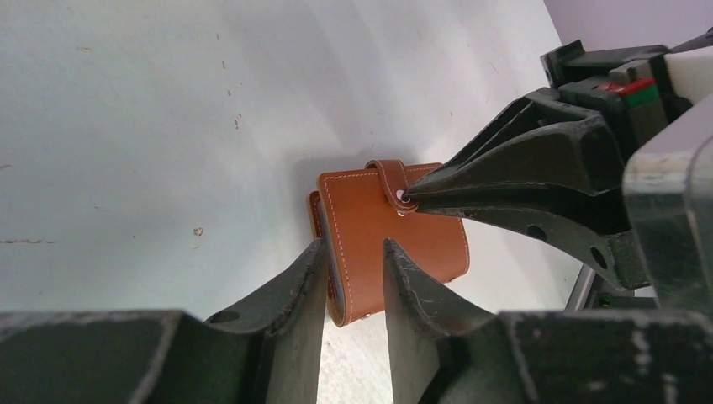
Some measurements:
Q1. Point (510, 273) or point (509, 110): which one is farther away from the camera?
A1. point (510, 273)

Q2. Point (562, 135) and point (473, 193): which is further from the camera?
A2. point (473, 193)

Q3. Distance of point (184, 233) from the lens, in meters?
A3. 0.156

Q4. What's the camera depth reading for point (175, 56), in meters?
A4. 0.167

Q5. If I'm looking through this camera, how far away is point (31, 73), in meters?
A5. 0.134

